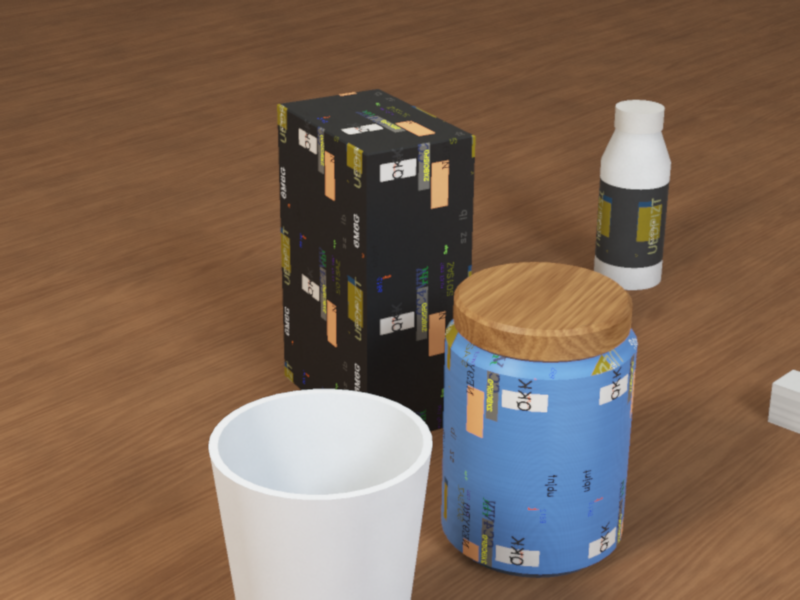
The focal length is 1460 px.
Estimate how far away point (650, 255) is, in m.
0.927
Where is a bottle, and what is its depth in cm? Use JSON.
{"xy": [633, 197], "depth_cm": 90.9}
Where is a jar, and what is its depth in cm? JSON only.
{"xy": [537, 417], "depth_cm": 60.3}
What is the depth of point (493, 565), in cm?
63.8
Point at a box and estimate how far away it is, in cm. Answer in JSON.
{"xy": [372, 245], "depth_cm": 70.0}
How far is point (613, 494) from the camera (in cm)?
63.6
